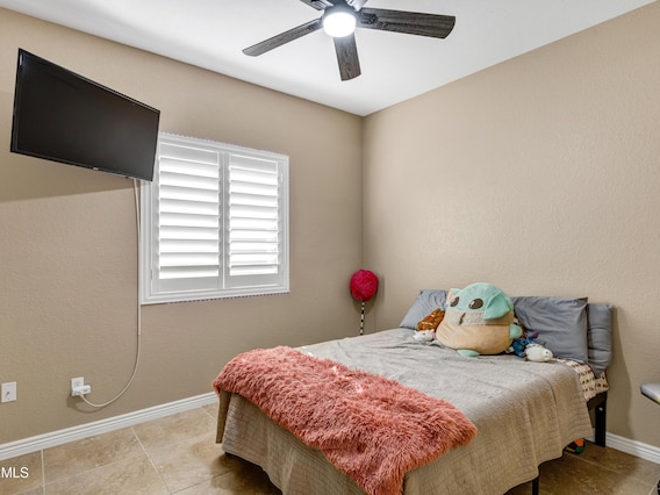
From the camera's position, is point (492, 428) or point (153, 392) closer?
point (492, 428)

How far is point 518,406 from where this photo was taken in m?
1.84

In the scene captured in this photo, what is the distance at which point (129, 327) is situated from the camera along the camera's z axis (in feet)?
8.97

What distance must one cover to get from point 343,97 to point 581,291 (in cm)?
259

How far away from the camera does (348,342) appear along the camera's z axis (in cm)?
280

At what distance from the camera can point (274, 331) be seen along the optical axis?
3501 millimetres

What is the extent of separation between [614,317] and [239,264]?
2.72 meters

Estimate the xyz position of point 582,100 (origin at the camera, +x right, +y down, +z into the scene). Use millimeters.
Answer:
(1704, -993, 2631)

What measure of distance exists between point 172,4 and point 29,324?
217cm

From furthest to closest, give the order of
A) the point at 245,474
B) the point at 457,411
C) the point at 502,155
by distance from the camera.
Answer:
the point at 502,155, the point at 245,474, the point at 457,411

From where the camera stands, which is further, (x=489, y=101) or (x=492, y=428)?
(x=489, y=101)

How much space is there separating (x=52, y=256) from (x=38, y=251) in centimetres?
8

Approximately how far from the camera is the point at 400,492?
4.25 ft

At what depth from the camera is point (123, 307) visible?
2.70 metres

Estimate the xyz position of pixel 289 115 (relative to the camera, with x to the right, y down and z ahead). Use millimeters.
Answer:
(-386, -1259, 3630)

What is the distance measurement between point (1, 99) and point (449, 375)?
123 inches

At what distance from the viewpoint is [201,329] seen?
10.1 ft

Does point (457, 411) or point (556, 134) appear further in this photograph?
point (556, 134)

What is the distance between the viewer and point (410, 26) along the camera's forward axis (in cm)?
197

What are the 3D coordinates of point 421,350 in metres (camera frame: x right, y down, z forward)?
(0.62, 0.70, 2.63)

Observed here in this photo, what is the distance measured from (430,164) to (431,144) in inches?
7.1

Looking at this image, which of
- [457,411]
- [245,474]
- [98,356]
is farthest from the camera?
[98,356]

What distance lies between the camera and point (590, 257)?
258 cm
